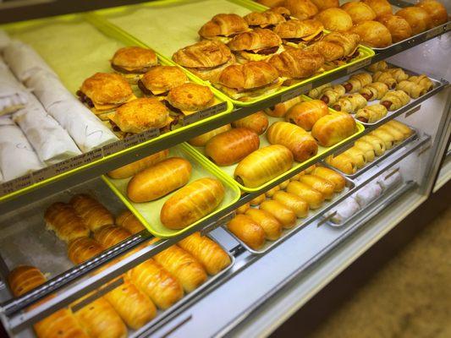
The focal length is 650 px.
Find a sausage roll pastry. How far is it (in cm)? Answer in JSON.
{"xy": [192, 203], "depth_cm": 119.4}
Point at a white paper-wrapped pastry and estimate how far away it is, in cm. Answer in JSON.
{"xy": [69, 112], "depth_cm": 110.4}
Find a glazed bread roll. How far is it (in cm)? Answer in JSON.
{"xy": [159, 180], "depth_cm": 123.0}
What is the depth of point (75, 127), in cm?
107.8
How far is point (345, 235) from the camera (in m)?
1.667
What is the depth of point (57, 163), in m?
1.005
